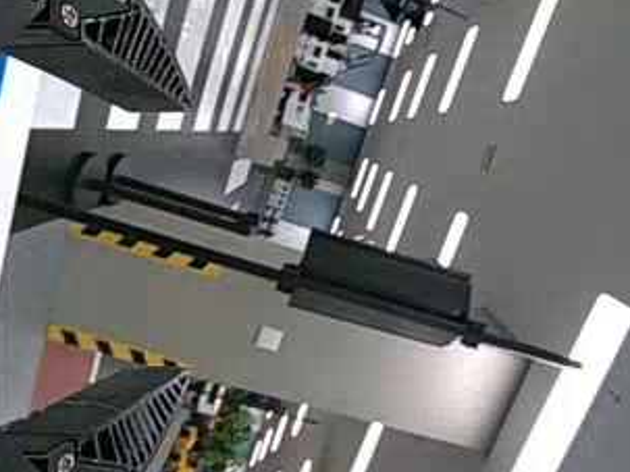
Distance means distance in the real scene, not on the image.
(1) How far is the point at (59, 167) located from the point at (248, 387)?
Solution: 1.45 m
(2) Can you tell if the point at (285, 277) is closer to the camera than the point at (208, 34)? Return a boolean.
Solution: True
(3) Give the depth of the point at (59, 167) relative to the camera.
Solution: 2.12 m
